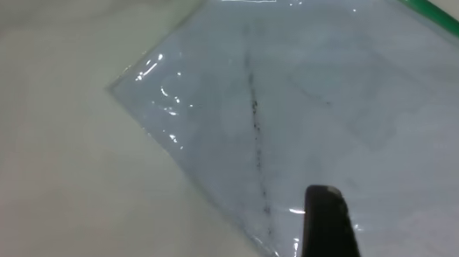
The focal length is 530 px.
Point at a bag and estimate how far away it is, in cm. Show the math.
Position in the image: (318, 91)
Edges: (248, 236), (452, 18)
Apparent span = √((452 − 248)² + (236 − 18)²) = 299 px
Physical span ≈ 22.5 cm
Distance from the camera = focal length × physical span ÷ apparent span = 530 × 22.5 ÷ 299 = 39.9 cm
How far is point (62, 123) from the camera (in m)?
0.46
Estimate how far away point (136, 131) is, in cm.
43.7
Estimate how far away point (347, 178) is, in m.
0.38
